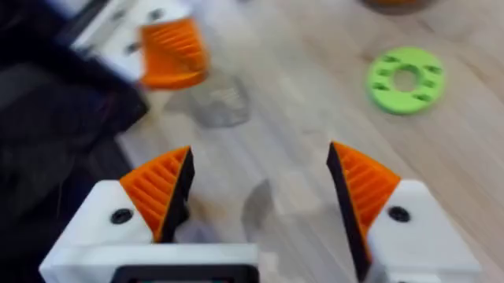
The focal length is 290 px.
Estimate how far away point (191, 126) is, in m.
0.442
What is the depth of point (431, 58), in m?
0.364
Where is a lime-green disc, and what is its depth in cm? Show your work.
Location: (412, 59)
Opposite edges: (405, 46), (405, 113)
Apparent span = 113 - 46 = 67 px
Physical span: about 9.0 cm
Distance = focal length * physical span / apparent span = 290 * 9.0 / 67 = 39.0 cm
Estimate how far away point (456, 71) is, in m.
0.373
